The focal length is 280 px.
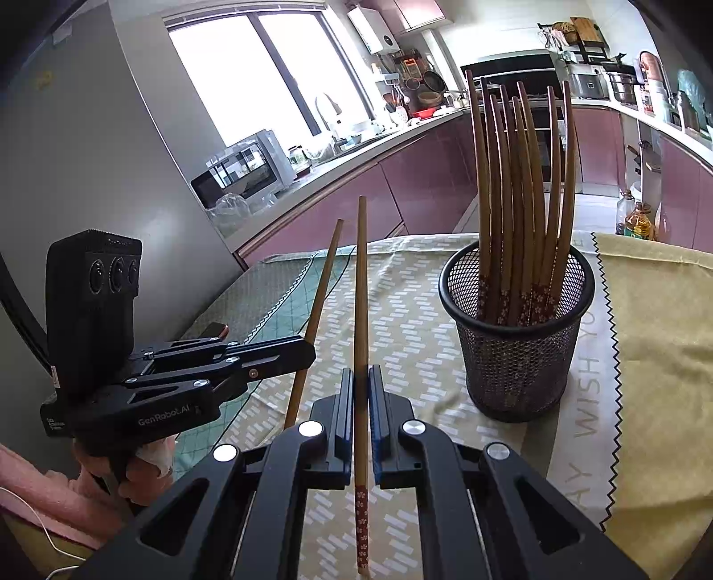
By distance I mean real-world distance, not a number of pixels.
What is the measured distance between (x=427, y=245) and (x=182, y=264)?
0.497 m

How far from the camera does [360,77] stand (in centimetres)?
171.2

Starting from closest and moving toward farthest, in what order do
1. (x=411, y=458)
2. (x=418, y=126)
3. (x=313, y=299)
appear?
(x=411, y=458) < (x=313, y=299) < (x=418, y=126)

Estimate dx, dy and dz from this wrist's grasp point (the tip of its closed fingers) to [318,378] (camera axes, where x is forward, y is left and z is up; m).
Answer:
(0.140, 0.041, -0.034)

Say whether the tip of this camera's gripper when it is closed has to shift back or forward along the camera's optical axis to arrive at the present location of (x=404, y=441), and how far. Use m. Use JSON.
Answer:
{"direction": "back", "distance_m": 0.054}

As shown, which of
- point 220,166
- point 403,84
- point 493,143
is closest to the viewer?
point 493,143

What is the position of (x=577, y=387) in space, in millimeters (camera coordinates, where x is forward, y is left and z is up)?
(145, -159, -57)

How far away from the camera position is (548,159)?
5.006 ft

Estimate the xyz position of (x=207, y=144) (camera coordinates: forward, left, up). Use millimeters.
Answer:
(998, 729, 795)

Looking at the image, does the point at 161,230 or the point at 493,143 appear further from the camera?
the point at 161,230

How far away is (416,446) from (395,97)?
2495mm

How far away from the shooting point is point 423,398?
20.5 cm

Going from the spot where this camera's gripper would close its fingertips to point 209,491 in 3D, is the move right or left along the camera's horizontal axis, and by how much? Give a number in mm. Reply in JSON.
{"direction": "left", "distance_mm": 39}

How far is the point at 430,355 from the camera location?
23.4 cm

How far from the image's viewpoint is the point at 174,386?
3.96 inches

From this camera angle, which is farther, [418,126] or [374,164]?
[418,126]

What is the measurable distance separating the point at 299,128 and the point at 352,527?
1919 mm

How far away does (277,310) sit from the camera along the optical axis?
40.8 centimetres

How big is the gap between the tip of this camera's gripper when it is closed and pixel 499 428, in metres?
0.111

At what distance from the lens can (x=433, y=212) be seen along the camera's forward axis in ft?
4.706

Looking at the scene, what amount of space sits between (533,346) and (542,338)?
0.48 inches

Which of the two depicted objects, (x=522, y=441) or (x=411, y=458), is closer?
(x=411, y=458)

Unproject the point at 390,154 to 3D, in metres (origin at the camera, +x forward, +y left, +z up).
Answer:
(1.099, -0.147, 0.703)

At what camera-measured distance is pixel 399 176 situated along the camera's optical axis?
116.2 cm

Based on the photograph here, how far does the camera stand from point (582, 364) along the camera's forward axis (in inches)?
6.10

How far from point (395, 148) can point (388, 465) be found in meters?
1.341

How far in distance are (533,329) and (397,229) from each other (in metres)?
1.158
